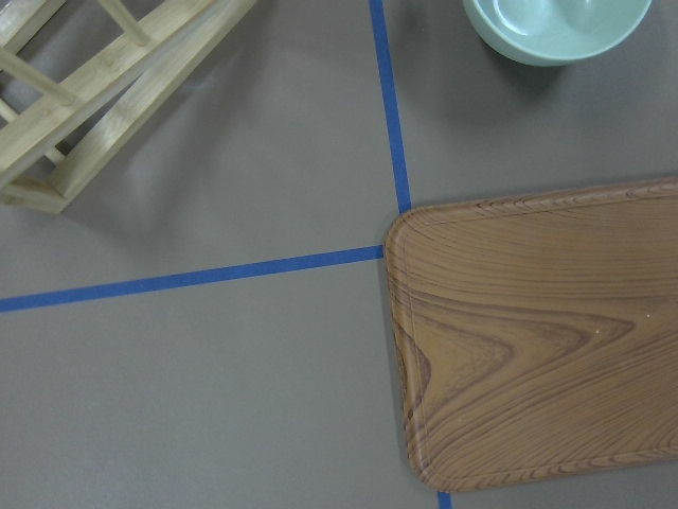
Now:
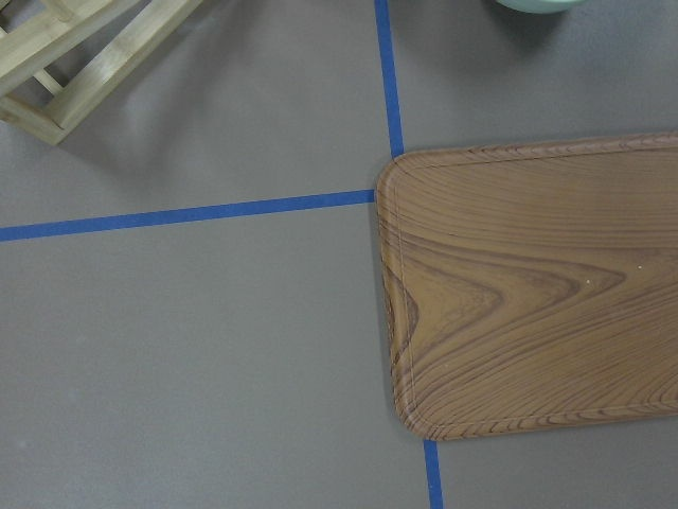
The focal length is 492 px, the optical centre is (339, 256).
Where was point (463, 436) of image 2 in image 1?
[477, 488]
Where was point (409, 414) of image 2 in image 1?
[423, 469]
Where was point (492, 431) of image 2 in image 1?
[505, 481]
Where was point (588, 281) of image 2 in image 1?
[597, 331]
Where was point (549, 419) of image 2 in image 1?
[560, 468]
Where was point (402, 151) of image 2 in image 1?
[409, 206]
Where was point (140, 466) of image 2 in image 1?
out of view
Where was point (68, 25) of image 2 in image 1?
[70, 110]
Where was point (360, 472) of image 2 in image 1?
out of view
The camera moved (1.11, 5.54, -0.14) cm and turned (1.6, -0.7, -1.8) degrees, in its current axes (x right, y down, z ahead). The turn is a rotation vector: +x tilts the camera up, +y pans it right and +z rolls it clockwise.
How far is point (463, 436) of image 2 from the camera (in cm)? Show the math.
Same point in image 1: (477, 488)
Lens distortion: small
Without the rotation = (477, 488) rotated by (-1.6, 0.7, 1.8) degrees = (478, 510)
Disparity in y = 510 - 436 = 74 px
Pixels from centre = 510 - 256 = 254 px
Depth = (focal length · move down - pixels from centre · move ahead) / disparity = (492 · 5.54 - 254 · (-0.14)) / 74 = (2725.68 - (-35.56)) / 74 = 2761.24 / 74 = 37.3 cm
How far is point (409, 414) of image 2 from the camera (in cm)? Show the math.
Same point in image 1: (423, 469)
Lens distortion: small
Without the rotation = (423, 469) rotated by (-1.6, 0.7, 1.8) degrees = (423, 489)
Disparity in y = 489 - 414 = 75 px
Pixels from centre = 489 - 256 = 233 px
Depth = (focal length · move down - pixels from centre · move ahead) / disparity = (492 · 5.54 - 233 · (-0.14)) / 75 = (2725.68 - (-32.62)) / 75 = 2758.3 / 75 = 36.8 cm
